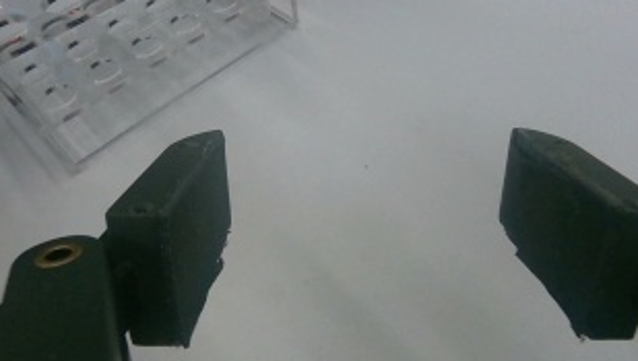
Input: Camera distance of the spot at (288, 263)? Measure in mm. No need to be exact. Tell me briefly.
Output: 189mm.
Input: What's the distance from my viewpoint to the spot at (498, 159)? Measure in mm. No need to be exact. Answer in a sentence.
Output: That's 209mm.
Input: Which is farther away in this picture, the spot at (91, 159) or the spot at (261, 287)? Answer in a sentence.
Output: The spot at (91, 159) sits farther back.
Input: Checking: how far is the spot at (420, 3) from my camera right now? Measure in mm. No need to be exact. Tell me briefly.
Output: 281mm or so.
